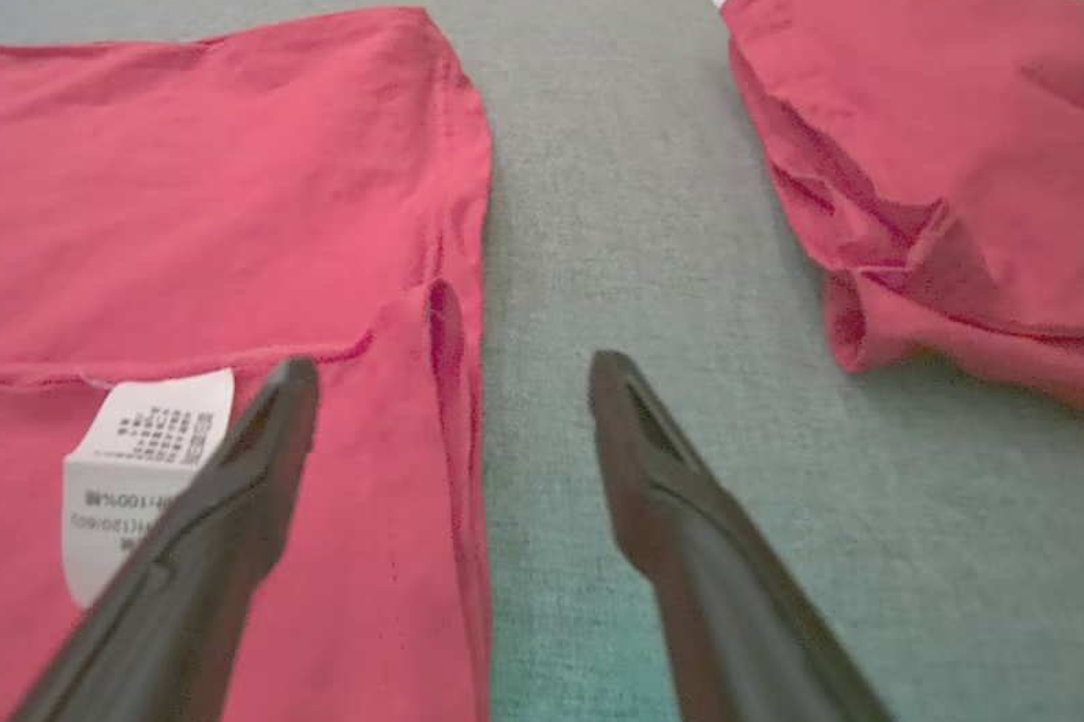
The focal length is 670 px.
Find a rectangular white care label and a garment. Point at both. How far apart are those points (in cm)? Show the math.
Rectangular white care label: pixel (153, 436), depth ≈ 13.2 cm
Garment: pixel (1046, 217), depth ≈ 15.0 cm
Gap in the image plane ≈ 20.1 cm
Depth gap = 15.0 - 13.2 = 1.8 cm
Total distance = sqrt(gap in the image plane^2 + depth gap^2) = sqrt(20.1^2 + 1.8^2) = 20.2 cm
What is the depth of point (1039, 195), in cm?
15.2
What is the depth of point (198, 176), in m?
0.200
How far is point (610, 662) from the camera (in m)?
0.125
